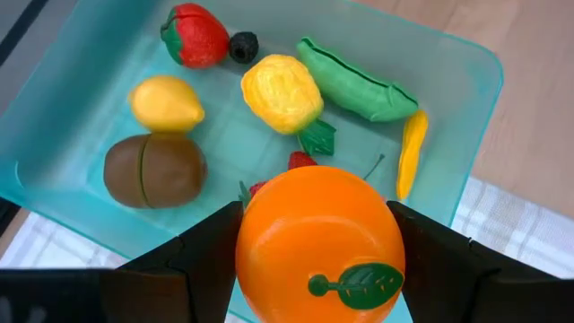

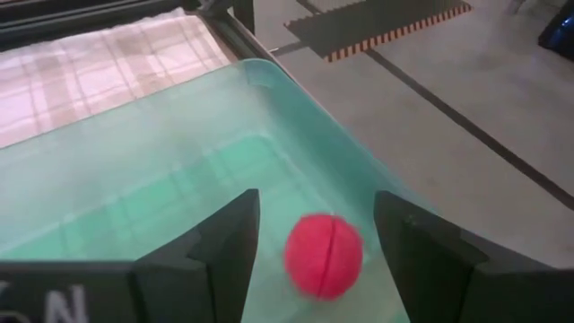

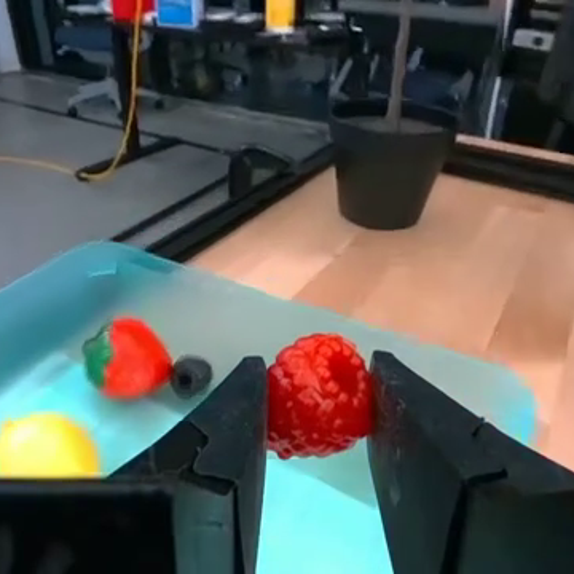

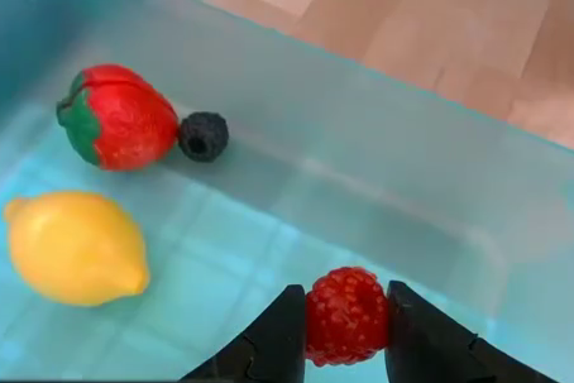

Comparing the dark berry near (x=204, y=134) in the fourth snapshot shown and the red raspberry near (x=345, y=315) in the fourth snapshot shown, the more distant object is the dark berry.
